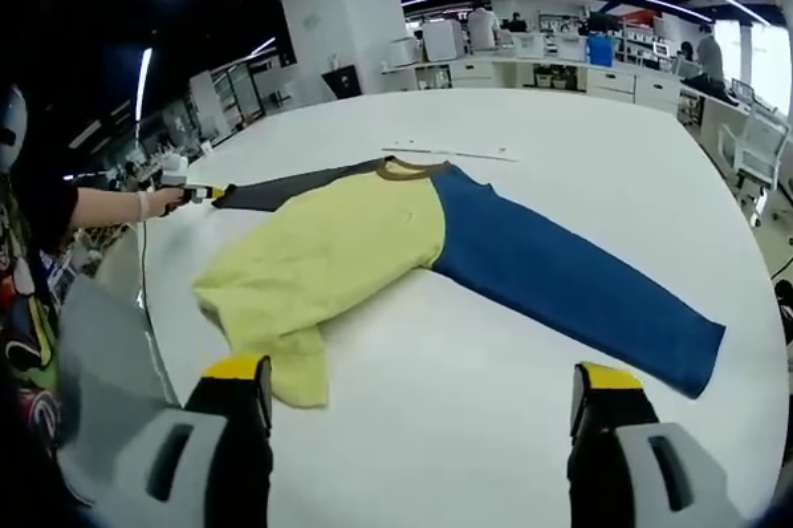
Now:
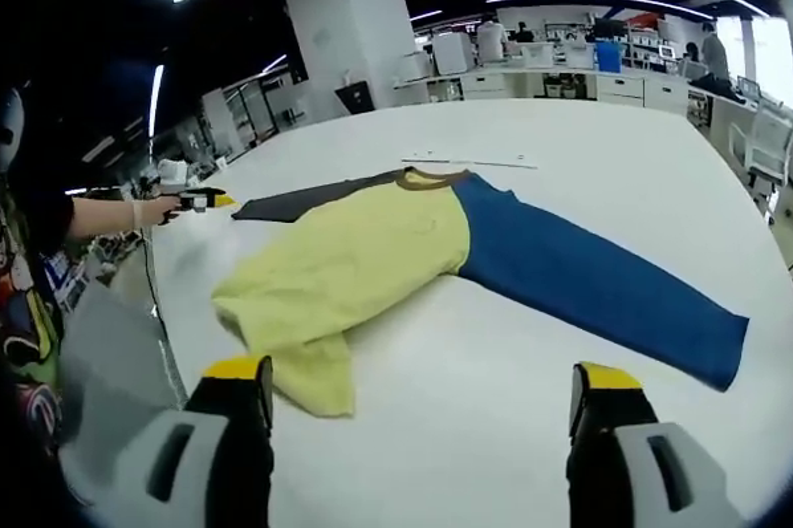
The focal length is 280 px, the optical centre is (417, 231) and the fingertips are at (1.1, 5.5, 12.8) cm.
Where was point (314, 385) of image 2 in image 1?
[291, 376]
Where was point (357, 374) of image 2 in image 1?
[330, 366]
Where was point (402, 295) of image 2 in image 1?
[376, 288]
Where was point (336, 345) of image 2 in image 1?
[310, 337]
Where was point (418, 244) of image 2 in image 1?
[393, 237]
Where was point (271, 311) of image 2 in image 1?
[250, 302]
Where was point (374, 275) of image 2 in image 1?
[349, 267]
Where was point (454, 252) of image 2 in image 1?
[428, 246]
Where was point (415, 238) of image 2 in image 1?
[391, 230]
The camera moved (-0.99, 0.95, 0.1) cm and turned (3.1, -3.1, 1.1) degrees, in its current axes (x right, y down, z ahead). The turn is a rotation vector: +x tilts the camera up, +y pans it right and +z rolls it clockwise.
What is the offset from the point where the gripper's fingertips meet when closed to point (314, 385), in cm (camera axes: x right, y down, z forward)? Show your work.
In image 1: (291, 376)
Lens distortion: too large to triangulate
Depth: about 19.9 cm
Right of the camera: about -8.6 cm
Down from the camera: about 12.9 cm
Offset = (right, down, depth) - fingertips = (-8.6, 12.9, 19.9) - (1.1, 5.5, 12.8) = (-9.7, 7.4, 7.1) cm
Between the fingers? no
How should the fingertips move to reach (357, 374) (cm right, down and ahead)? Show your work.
In image 1: (330, 366)
Lens distortion: too large to triangulate
Depth: about 21.0 cm
Right of the camera: about -5.0 cm
Down from the camera: about 12.0 cm
Offset = (right, down, depth) - fingertips = (-5.0, 12.0, 21.0) - (1.1, 5.5, 12.8) = (-6.1, 6.5, 8.2) cm
Between the fingers? no
